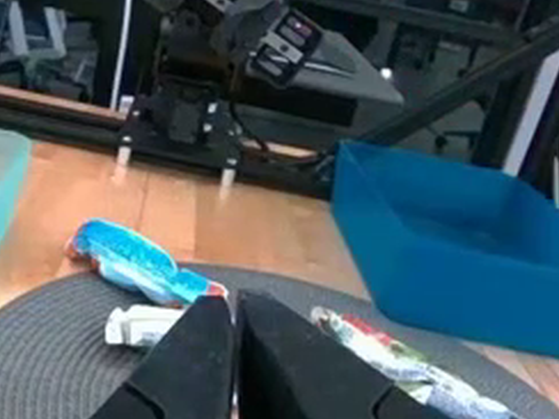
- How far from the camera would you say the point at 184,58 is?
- 71.8 centimetres
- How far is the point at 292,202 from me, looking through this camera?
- 75.2 centimetres
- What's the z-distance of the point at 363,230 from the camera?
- 63.5 centimetres
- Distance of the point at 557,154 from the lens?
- 78.0 centimetres
